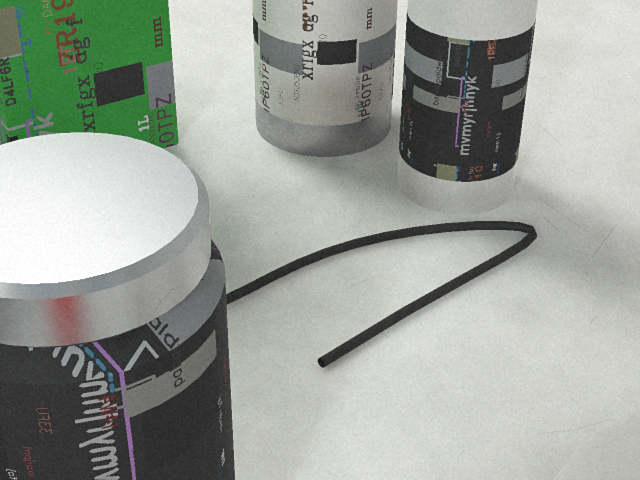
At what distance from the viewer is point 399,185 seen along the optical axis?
0.44 meters

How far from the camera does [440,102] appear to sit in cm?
40.0

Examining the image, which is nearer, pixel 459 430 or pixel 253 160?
pixel 459 430

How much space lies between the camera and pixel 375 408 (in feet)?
1.10

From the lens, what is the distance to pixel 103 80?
16.98 inches

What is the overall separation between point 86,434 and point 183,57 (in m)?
0.35

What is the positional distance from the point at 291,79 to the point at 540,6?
8.25 inches

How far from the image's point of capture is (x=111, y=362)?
206 mm

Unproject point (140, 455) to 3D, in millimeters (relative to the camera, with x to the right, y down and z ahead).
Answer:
(-36, 43, 219)

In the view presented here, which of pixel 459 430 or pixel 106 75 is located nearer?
pixel 459 430

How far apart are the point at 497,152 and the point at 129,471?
23.3cm

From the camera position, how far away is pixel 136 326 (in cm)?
20.6

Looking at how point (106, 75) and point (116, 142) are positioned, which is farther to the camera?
point (106, 75)

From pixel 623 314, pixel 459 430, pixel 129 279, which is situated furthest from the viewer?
pixel 623 314

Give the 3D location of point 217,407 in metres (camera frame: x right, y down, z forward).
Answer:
(-0.022, 0.036, 0.235)

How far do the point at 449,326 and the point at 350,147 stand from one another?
11.8cm

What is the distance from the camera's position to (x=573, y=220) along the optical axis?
423 mm

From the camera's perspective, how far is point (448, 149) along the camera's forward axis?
41.0cm

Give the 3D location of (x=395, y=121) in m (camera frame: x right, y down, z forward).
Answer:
(0.034, -0.053, 0.486)

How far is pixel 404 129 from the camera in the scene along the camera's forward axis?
423 millimetres

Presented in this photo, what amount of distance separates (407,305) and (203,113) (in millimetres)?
164

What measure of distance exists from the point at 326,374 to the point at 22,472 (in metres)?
0.14

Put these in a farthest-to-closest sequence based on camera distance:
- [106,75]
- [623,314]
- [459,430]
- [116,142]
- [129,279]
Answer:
1. [106,75]
2. [623,314]
3. [459,430]
4. [116,142]
5. [129,279]
